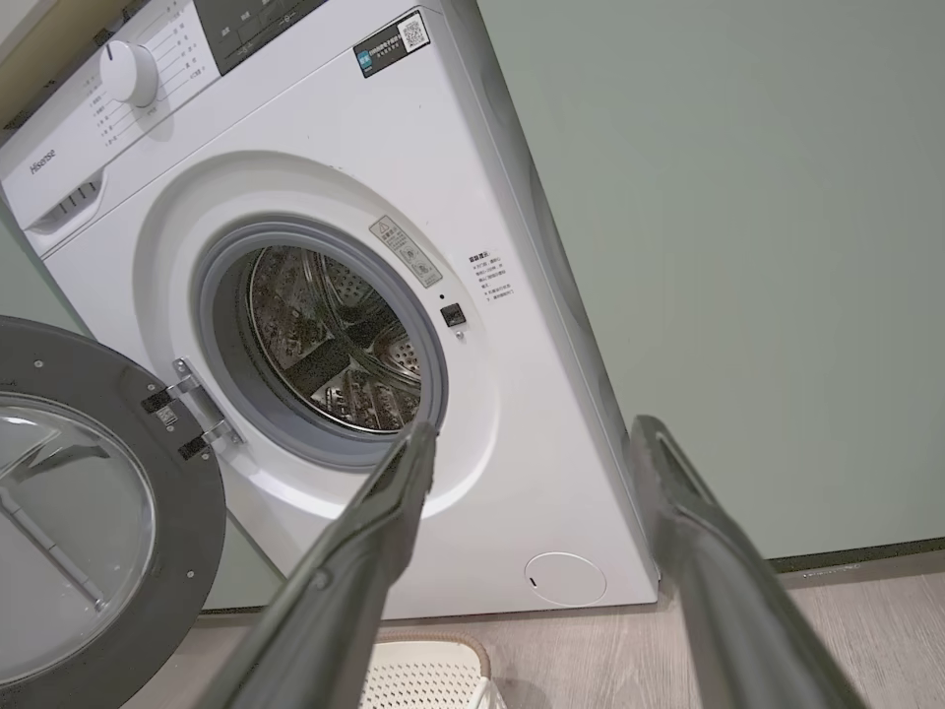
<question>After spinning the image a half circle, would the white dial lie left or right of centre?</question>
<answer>right</answer>
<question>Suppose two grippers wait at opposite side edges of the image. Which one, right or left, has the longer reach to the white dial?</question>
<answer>right</answer>
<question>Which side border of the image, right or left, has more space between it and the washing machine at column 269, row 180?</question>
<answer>right</answer>
